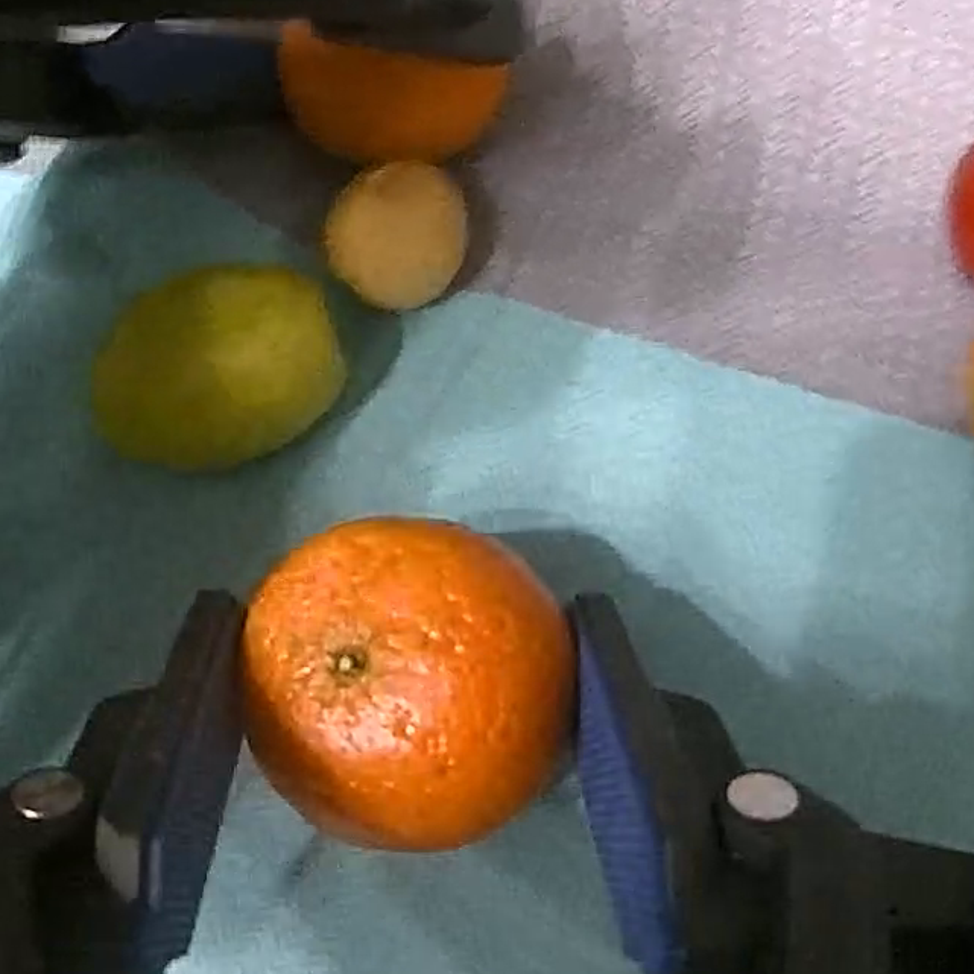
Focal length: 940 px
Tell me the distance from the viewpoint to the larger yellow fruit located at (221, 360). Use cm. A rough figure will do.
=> 14 cm.
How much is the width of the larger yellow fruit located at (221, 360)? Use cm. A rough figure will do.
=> 4 cm.
